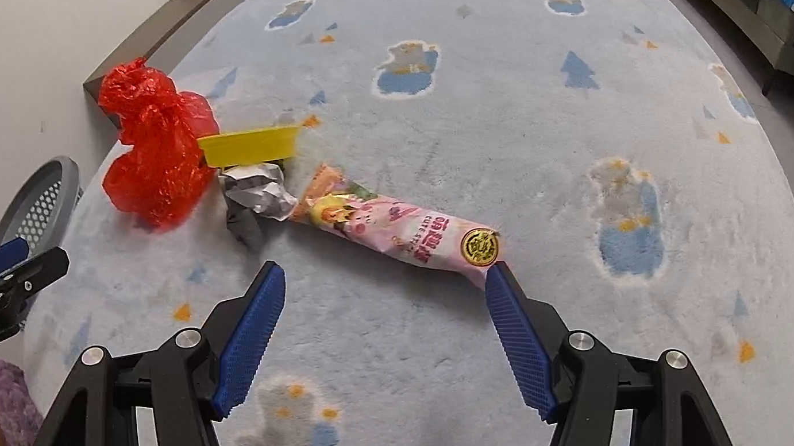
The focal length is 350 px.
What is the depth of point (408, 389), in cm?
14.8
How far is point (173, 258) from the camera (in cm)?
21.9
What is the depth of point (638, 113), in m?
0.220
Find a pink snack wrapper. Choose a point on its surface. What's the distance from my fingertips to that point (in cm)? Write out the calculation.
Where the fingertips would meet: pixel (388, 284), depth: about 12.9 cm
Pink snack wrapper: pixel (397, 229), depth: about 17.8 cm
Forward = object depth - fingertip depth = 17.8 - 12.9 = 4.9 cm
Right of the fingertips: about 0.5 cm
Down from the fingertips: about -1.5 cm
Straight-line distance = sqrt(forward^2 + right^2 + down^2) = sqrt(4.9^2 + 0.5^2 + (-1.5)^2) = 5.1 cm
